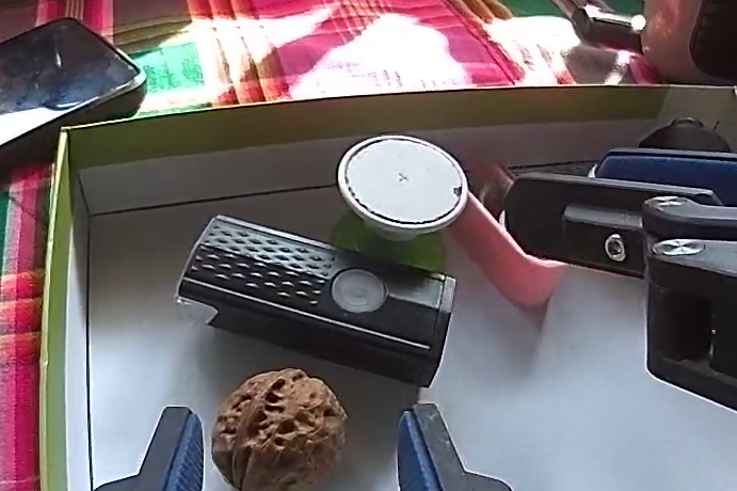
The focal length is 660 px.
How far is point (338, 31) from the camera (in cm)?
27.9
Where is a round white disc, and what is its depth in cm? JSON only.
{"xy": [402, 178], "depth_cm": 16.7}
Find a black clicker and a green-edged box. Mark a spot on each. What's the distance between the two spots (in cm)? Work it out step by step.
Black clicker: pixel (315, 296), depth: about 15.4 cm
Green-edged box: pixel (55, 280), depth: about 14.4 cm
Difference across the image: about 6.0 cm
Depth difference = 15.4 - 14.4 = 1.0 cm
Distance = sqrt(difference across the image^2 + depth difference^2) = sqrt(6.0^2 + 1.0^2) = 6.1 cm
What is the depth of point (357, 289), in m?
0.16
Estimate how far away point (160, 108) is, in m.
0.24
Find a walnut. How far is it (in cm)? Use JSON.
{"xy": [279, 434], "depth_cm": 13.1}
